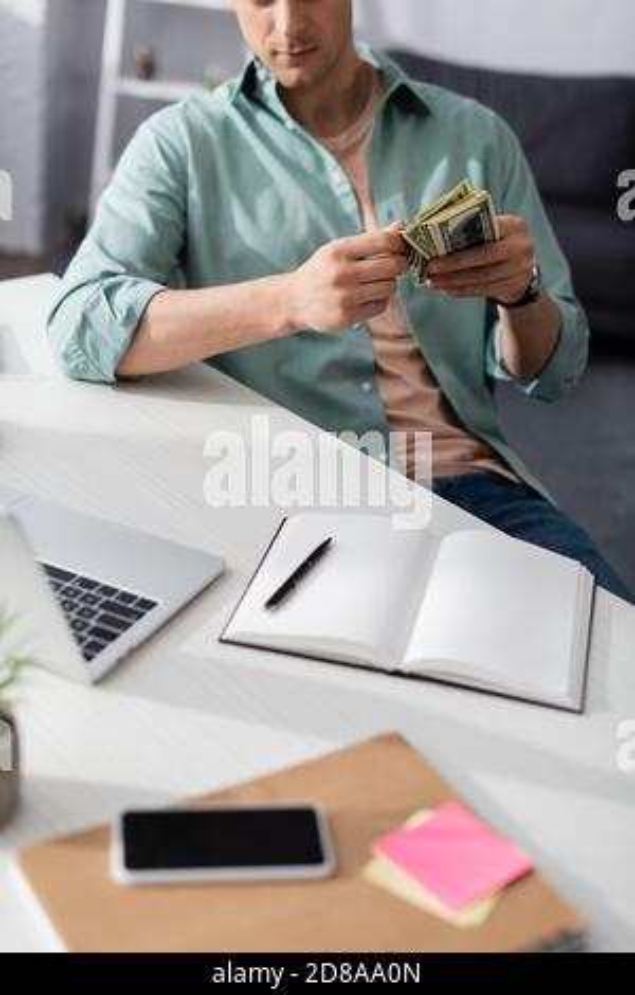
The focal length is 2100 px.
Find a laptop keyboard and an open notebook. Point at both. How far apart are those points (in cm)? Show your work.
Laptop keyboard: pixel (96, 608), depth ≈ 154.5 cm
Open notebook: pixel (424, 608), depth ≈ 156.3 cm
Difference across the image ≈ 24.3 cm
Depth difference = 156.3 − 154.5 = 1.8 cm
Straight-line distance = √(difference across the image² + depth difference²) = √(24.3² + 1.8²) = 24.4 cm
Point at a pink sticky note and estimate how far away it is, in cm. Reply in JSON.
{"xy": [456, 856], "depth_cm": 132.3}
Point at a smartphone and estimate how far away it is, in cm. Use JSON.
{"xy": [221, 843], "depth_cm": 131.5}
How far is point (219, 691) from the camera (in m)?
1.48
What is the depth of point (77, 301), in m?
1.94
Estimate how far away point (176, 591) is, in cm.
157.1
